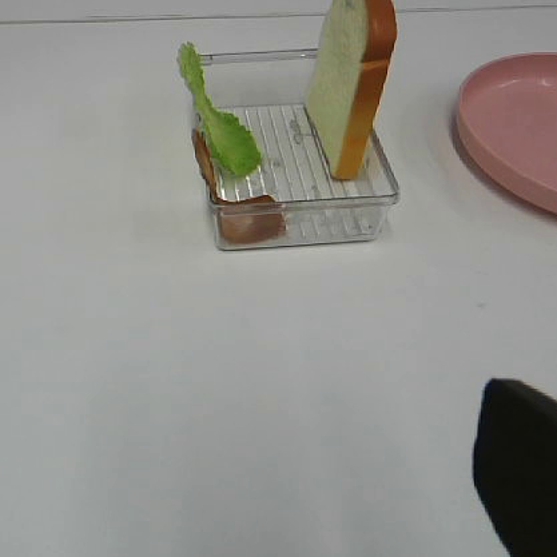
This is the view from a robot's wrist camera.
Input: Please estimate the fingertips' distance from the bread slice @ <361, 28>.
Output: About 38.5 cm straight-line.
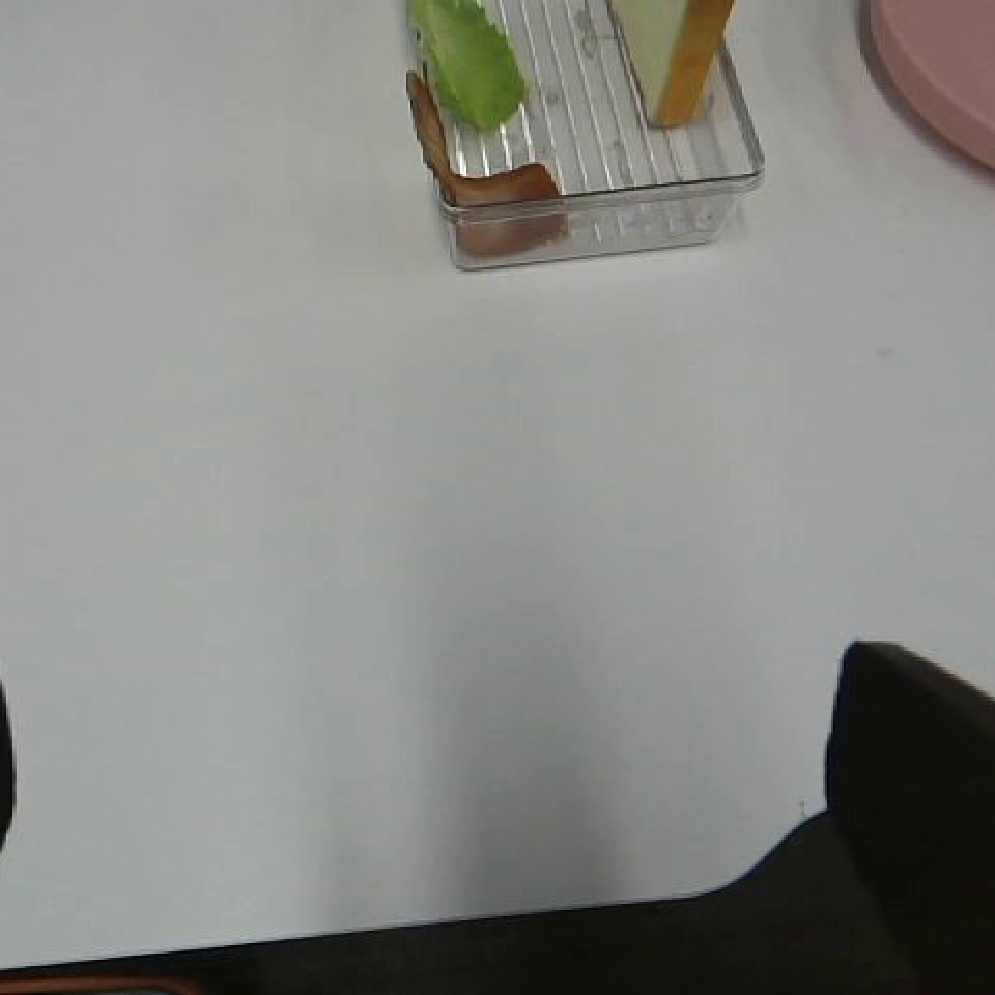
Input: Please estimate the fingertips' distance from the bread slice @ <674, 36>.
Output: About 38.9 cm straight-line.
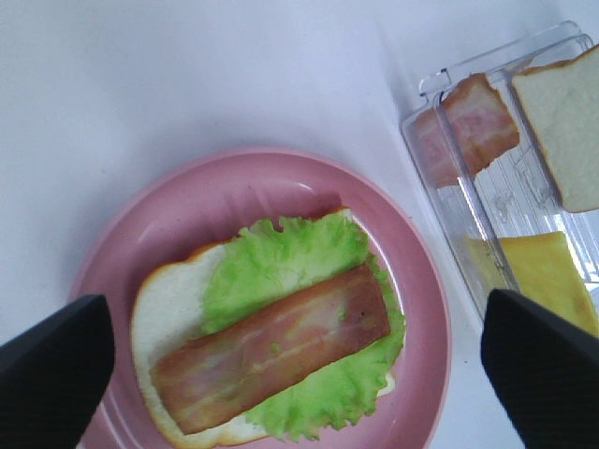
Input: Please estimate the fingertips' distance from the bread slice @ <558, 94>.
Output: About 27.9 cm straight-line.
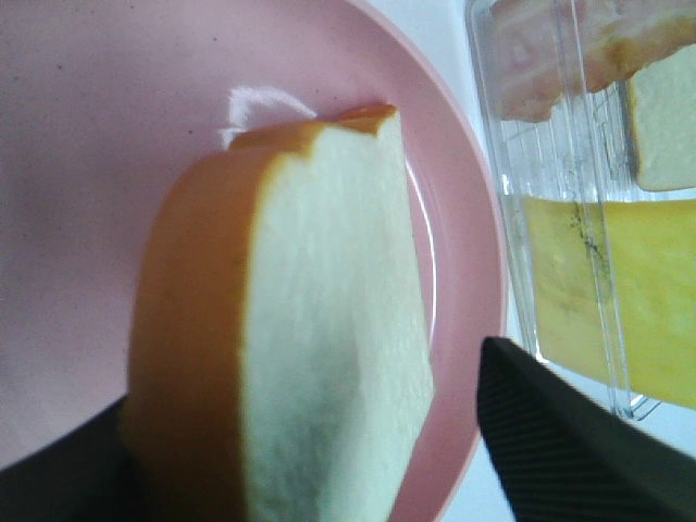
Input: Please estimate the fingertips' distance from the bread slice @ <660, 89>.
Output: About 23.4 cm straight-line.
